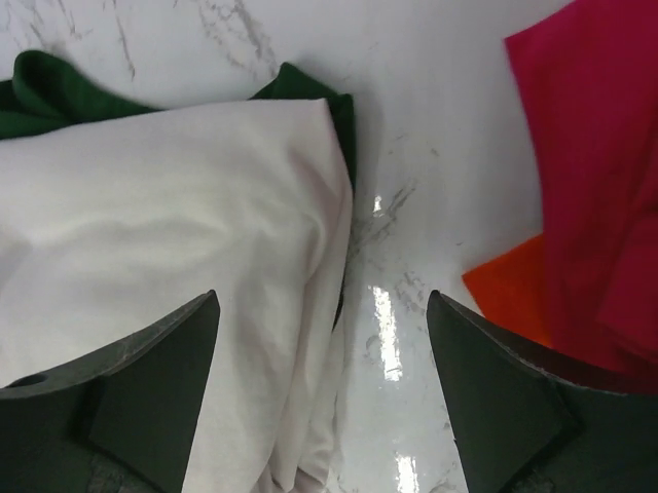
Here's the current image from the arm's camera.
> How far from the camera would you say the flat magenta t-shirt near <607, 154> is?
11.4 cm
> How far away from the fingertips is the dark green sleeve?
20.2 cm
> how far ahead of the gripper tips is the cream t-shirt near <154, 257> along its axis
3.6 cm
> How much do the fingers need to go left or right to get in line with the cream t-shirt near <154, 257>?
7.8 cm left
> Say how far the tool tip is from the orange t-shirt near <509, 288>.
7.0 cm
